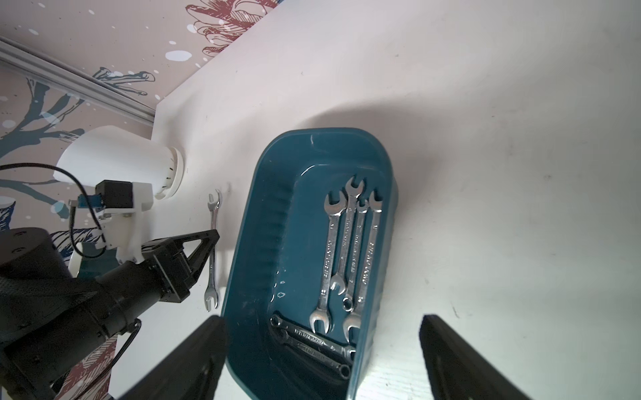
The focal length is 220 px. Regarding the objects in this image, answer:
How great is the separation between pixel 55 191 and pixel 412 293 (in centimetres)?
75.3

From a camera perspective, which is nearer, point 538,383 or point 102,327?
point 538,383

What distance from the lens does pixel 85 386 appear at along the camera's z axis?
20.20 inches

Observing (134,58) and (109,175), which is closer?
(109,175)

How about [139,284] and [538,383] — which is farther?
[139,284]

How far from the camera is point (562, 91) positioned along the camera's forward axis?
0.588ft

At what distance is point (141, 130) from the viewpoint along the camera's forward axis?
0.669 m

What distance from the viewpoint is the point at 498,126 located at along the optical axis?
0.647 ft

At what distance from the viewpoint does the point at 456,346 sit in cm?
7.3

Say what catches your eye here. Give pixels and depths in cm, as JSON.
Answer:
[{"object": "teal-blue storage box", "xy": [269, 225], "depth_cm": 28.6}]

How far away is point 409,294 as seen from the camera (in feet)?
0.687

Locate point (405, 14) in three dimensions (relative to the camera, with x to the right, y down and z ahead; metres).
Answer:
(0.104, -0.207, 0.271)

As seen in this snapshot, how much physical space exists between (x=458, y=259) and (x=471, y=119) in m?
0.120

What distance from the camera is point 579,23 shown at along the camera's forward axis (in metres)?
0.182

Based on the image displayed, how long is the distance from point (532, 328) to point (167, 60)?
2.497 ft

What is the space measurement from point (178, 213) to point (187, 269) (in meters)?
0.261

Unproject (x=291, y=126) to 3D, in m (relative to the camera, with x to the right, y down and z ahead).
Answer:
(-0.042, -0.101, 0.339)

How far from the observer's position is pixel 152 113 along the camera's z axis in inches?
27.21
